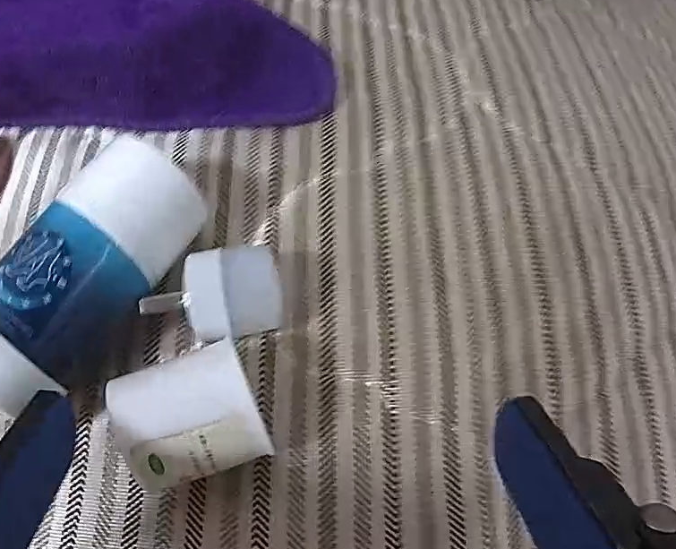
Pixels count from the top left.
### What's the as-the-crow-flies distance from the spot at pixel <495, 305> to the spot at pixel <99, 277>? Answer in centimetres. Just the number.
10.8

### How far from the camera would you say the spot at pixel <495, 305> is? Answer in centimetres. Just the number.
15.5

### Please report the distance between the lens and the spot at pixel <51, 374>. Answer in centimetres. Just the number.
11.4

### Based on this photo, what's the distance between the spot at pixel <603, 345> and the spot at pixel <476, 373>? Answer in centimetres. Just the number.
4.3

